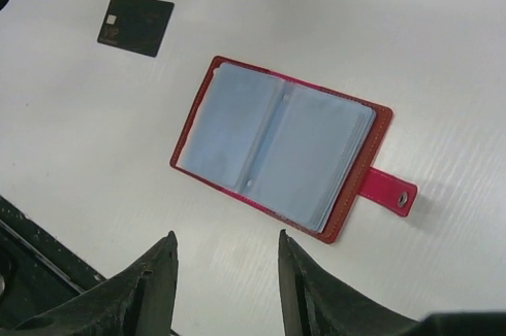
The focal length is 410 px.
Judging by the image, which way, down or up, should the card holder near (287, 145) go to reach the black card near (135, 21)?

Up

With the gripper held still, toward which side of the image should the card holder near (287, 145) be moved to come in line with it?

Left

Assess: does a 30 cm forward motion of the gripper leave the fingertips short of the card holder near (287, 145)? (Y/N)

N

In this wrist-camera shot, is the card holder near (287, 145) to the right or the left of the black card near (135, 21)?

Right

